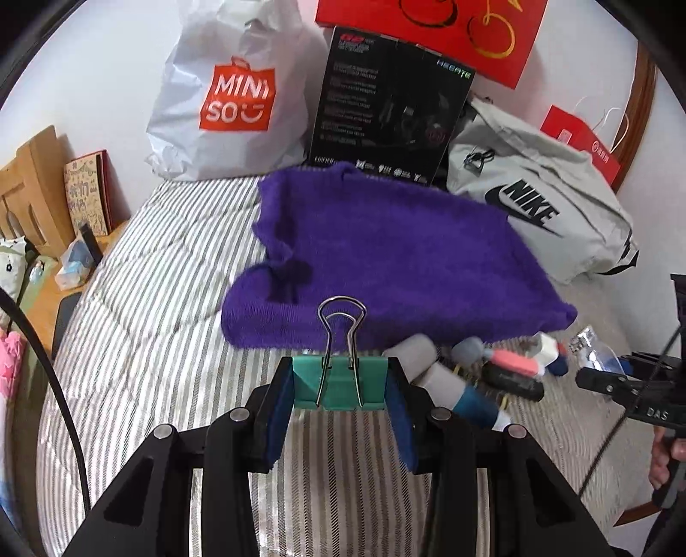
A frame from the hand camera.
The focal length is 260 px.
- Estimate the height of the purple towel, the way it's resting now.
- 3.9cm
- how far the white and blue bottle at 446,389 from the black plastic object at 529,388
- 11.3cm
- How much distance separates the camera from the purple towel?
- 27.0cm
